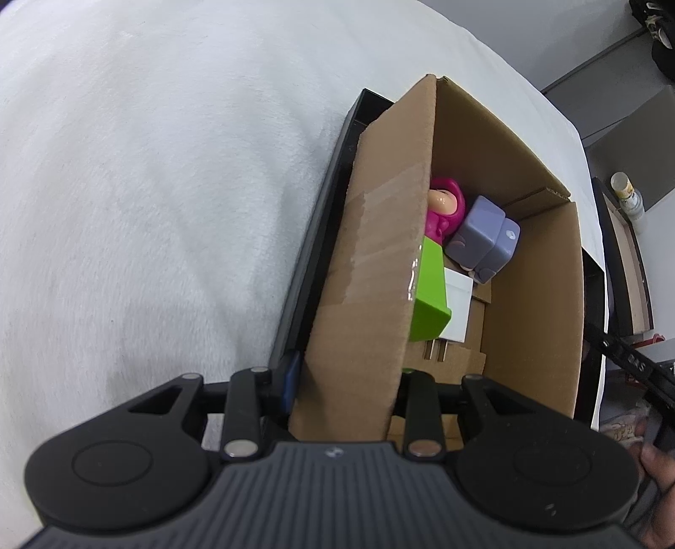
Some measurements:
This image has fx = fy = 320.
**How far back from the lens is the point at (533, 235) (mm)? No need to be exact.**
210mm

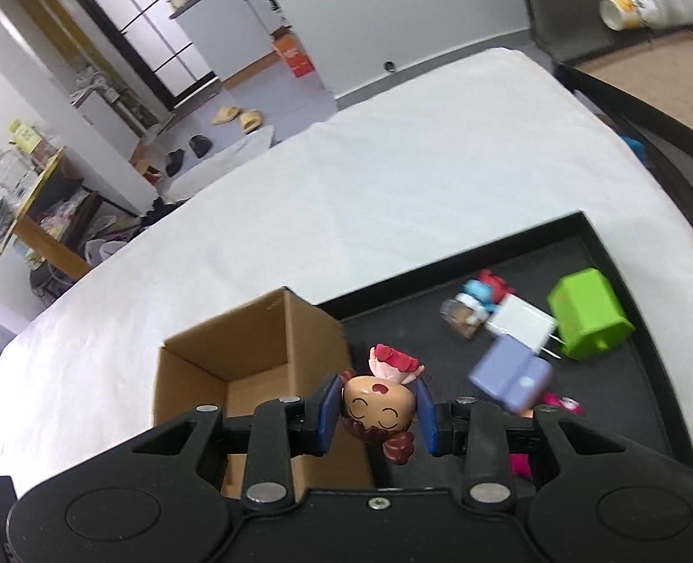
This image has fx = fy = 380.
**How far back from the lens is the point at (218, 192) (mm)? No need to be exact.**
637mm

